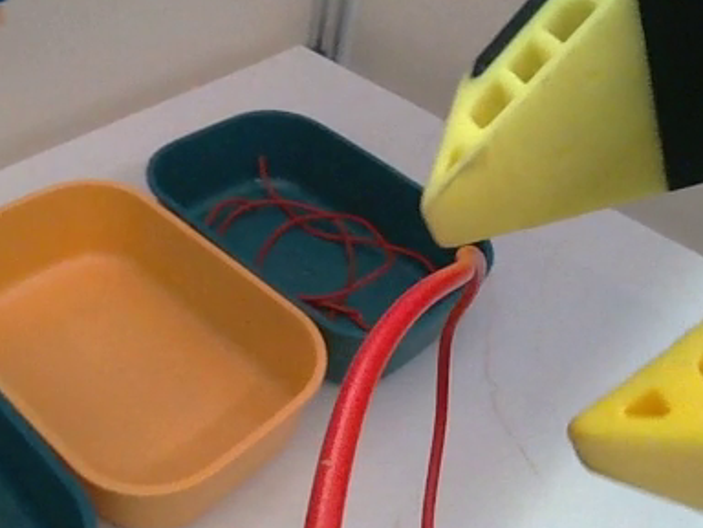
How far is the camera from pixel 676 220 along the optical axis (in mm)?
734

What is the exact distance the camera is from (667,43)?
16.4cm

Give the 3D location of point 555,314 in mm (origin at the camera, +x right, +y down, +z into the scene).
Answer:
(158, 40, 574)

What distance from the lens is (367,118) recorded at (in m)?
0.746

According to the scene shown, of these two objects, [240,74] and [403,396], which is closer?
[403,396]

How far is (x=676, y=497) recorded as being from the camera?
0.367ft

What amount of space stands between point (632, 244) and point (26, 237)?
0.503 m

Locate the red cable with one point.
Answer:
(345, 440)

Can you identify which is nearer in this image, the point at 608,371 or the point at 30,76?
the point at 608,371

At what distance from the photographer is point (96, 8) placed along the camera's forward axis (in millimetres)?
611

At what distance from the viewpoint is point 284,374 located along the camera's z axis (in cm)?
45.5

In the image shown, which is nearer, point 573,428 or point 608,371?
point 573,428

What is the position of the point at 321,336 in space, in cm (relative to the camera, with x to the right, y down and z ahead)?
(-1.8, 4.3, 42.3)

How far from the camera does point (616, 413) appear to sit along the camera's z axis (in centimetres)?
11.3

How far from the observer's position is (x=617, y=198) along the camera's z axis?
185 mm

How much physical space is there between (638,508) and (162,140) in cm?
48.9

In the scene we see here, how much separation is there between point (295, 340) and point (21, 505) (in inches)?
7.15

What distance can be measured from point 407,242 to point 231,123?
169 mm
